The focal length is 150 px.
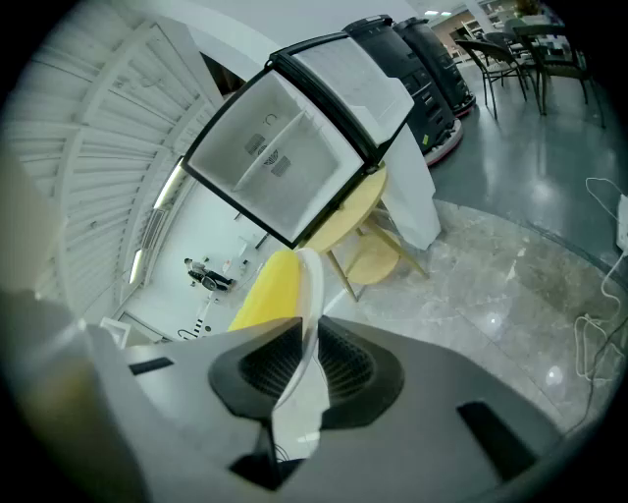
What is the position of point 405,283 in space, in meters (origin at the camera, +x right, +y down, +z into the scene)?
(0.607, 0.223, 0.871)

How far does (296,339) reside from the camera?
0.330 feet

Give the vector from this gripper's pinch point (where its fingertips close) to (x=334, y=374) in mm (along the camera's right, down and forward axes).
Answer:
(22, 38, -19)

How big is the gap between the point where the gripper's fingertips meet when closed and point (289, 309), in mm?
22

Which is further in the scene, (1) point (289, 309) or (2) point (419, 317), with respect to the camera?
(2) point (419, 317)

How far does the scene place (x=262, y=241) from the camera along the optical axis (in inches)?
157.35

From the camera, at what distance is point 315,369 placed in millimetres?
925

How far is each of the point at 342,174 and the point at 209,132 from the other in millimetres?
463

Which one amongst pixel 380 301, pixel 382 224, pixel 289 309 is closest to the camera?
pixel 289 309

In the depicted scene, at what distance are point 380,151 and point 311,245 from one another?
0.40 meters

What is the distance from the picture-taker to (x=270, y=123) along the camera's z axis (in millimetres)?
494

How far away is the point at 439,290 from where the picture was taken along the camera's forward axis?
2.261 ft

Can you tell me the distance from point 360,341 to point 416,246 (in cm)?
111.9

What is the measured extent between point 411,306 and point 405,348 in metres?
0.94

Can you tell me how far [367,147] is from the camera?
408 mm

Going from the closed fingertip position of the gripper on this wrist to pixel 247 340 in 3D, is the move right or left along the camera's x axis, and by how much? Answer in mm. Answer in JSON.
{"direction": "left", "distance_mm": 28}

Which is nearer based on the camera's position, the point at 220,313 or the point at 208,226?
the point at 220,313

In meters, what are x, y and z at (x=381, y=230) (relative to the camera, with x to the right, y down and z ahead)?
(0.308, -0.087, 0.636)

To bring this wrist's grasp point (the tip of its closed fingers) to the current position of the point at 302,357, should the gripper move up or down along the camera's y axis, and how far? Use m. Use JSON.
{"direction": "down", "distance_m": 0.035}

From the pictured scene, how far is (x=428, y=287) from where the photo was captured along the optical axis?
2.454 feet

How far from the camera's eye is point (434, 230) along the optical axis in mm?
819

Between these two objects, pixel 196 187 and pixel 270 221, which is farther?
pixel 196 187

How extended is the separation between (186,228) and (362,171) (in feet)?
15.63

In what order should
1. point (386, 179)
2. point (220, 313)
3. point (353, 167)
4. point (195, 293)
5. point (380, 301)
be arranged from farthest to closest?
point (195, 293), point (220, 313), point (380, 301), point (353, 167), point (386, 179)

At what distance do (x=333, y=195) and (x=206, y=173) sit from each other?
42.0 cm

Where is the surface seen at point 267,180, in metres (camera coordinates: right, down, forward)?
(-0.201, -0.302, 0.596)

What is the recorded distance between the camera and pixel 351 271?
2.943 feet
